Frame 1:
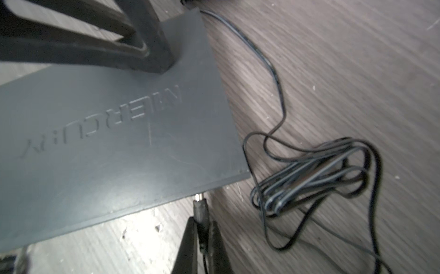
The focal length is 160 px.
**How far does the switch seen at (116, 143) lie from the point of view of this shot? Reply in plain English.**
As far as I can tell, the switch seen at (116, 143) is 9.4 centimetres from the camera.

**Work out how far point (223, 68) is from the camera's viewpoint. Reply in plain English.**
Relative to the camera, point (223, 68) sits at a depth of 11.9 centimetres.

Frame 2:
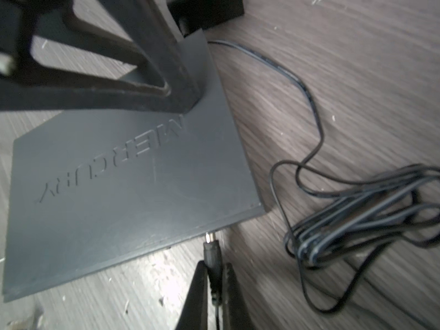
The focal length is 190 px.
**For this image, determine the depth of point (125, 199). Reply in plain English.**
The z-distance from the camera to point (125, 199) is 10.5 centimetres.

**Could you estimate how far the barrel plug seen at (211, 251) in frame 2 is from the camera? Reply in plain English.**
The barrel plug seen at (211, 251) in frame 2 is at a depth of 8.5 centimetres.

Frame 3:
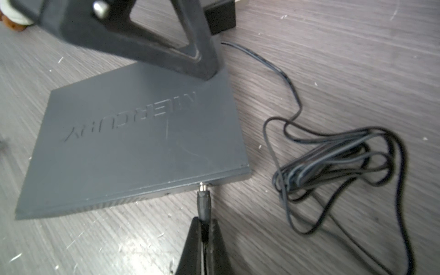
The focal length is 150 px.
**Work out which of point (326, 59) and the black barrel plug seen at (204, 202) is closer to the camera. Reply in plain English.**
Between the black barrel plug seen at (204, 202) and point (326, 59), the nearer to the camera turns out to be the black barrel plug seen at (204, 202).

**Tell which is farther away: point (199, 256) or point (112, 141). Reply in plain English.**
Checking point (199, 256) against point (112, 141), the farther from the camera turns out to be point (112, 141).

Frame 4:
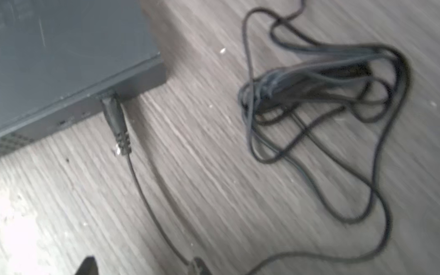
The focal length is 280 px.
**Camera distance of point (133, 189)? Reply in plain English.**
The photo places point (133, 189) at a depth of 12.9 centimetres.

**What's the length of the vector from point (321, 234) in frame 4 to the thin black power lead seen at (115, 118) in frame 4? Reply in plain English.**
The actual distance between point (321, 234) in frame 4 and the thin black power lead seen at (115, 118) in frame 4 is close to 9.9 centimetres.

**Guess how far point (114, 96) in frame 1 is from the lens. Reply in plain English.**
Along the camera's viewing axis, point (114, 96) in frame 1 is 10.2 centimetres out.

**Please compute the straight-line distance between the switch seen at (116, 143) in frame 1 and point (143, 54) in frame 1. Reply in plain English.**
The distance from the switch seen at (116, 143) in frame 1 to point (143, 54) in frame 1 is 5.2 centimetres.

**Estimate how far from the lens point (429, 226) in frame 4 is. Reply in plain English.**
From the lens, point (429, 226) in frame 4 is about 14.5 centimetres away.

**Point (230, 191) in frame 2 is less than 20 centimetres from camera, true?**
Yes

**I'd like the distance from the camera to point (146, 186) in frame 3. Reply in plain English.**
The range from the camera to point (146, 186) in frame 3 is 9.4 centimetres.

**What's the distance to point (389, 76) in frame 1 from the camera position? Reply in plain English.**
In camera coordinates, point (389, 76) in frame 1 has a depth of 10.9 centimetres.

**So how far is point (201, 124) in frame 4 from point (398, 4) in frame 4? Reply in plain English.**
Point (201, 124) in frame 4 and point (398, 4) in frame 4 are 11.2 centimetres apart.

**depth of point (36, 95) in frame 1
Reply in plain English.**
From the lens, point (36, 95) in frame 1 is about 10.8 centimetres away.

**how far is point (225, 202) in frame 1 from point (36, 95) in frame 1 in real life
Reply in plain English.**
Between point (36, 95) in frame 1 and point (225, 202) in frame 1, the distance is 15.4 centimetres.

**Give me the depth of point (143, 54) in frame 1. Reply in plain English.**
The camera is separated from point (143, 54) in frame 1 by 8.8 centimetres.

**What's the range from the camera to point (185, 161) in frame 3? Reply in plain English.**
The estimated depth of point (185, 161) in frame 3 from the camera is 9.6 centimetres.

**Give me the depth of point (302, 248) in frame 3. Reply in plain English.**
The distance between the lens and point (302, 248) in frame 3 is 8.6 centimetres.

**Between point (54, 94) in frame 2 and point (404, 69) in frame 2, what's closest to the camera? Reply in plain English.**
Between point (54, 94) in frame 2 and point (404, 69) in frame 2, the lens is nearest to point (54, 94) in frame 2.

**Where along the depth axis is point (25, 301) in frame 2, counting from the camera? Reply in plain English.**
In camera coordinates, point (25, 301) in frame 2 has a depth of 13.8 centimetres.

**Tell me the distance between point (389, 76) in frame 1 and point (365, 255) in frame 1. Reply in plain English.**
Measured point to point, point (389, 76) in frame 1 and point (365, 255) in frame 1 are 10.3 centimetres apart.

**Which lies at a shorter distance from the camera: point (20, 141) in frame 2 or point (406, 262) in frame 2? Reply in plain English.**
Measured from the camera, the closer of point (20, 141) in frame 2 and point (406, 262) in frame 2 is point (406, 262) in frame 2.

